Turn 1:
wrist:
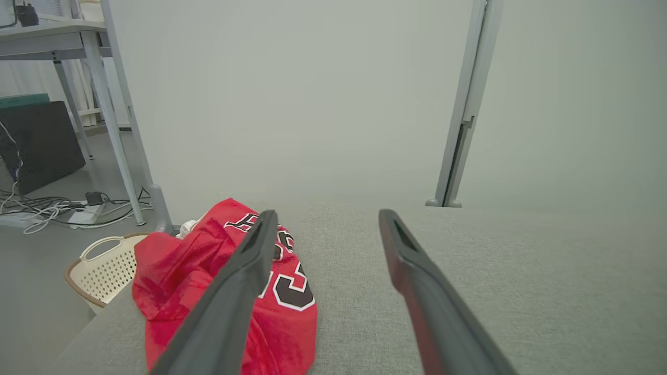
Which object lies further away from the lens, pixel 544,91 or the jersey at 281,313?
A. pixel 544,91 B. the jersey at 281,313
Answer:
A
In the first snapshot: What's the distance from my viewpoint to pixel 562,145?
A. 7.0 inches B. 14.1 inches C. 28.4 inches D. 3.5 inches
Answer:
C
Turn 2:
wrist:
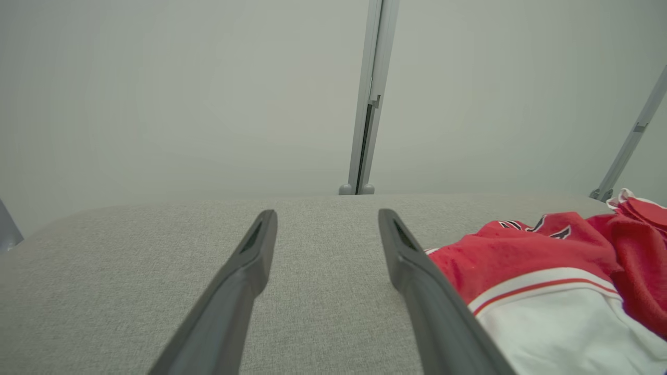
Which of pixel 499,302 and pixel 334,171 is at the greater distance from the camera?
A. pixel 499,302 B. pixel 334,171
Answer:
B
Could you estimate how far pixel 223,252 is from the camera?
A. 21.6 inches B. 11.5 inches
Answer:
B
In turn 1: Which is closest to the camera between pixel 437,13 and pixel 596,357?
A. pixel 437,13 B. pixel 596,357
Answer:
B
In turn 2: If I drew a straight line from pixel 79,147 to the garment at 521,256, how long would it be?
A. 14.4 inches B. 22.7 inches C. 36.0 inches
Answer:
C
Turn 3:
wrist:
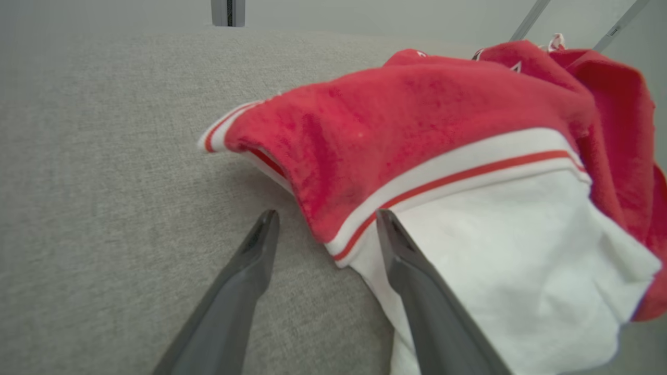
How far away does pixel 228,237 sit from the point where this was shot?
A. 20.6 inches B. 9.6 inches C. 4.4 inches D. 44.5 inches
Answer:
C
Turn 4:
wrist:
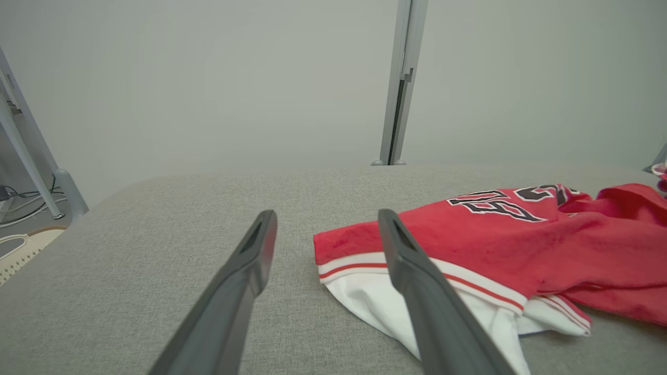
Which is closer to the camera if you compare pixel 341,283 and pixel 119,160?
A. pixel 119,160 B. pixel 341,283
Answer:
B
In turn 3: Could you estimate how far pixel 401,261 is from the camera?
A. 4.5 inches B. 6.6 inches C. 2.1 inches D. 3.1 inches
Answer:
D
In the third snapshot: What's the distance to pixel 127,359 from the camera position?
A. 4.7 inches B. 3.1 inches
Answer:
B
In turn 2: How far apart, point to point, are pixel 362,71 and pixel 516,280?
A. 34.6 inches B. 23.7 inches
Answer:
B
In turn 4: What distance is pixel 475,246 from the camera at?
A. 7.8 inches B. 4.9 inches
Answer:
A
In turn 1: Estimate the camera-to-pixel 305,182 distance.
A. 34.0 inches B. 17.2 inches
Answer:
A
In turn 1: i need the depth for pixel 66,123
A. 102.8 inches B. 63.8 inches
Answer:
B
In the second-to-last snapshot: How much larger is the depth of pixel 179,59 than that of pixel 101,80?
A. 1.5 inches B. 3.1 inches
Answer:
A
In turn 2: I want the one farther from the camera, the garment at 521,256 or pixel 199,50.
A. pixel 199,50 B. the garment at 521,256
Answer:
A
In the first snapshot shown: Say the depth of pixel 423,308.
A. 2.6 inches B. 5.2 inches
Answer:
A
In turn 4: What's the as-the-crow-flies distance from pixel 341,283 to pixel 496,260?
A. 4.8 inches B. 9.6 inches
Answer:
A
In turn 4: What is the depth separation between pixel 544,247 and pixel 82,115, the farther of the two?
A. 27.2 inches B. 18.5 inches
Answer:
B
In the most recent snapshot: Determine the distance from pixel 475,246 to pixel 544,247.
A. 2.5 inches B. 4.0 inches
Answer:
A
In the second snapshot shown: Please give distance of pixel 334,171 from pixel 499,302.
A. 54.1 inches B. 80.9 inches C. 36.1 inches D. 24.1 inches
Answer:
D
